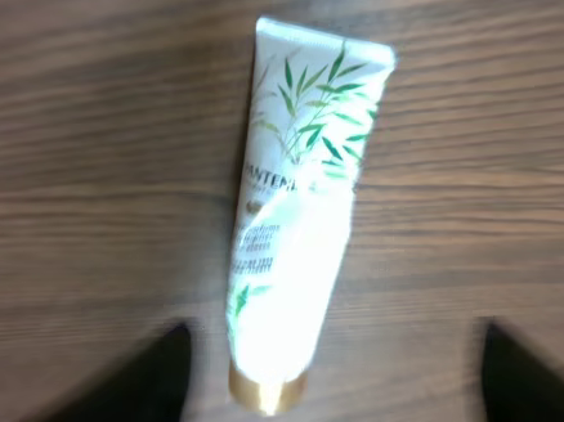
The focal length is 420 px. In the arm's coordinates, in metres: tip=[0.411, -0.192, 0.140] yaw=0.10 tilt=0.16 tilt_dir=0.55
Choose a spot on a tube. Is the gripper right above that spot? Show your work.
Tube: pixel (321, 72)
Spot straight below the gripper: (294, 178)
Gap right in the image ≈ 0.014 m
Gap up in the image ≈ 0.047 m
Image right, in the arm's axes = (cos(yaw), sin(yaw)) = (cos(0.10), sin(0.10)) = (0.995, 0.100)
Image up, in the arm's axes = (-sin(yaw), cos(yaw)) = (-0.100, 0.995)
Move = gap right × image right + gap up × image up = 0.014 × (0.995, 0.100) + 0.047 × (-0.100, 0.995) = (0.009, 0.048) m
Goal = tip + move = (0.411, -0.192) + (0.009, 0.048) = (0.420, -0.144) m
Length of the move = √(0.009² + 0.048²) = 0.049 m
Lined up (within 0.02 m)? 0.049 ≥ 0.02, so no
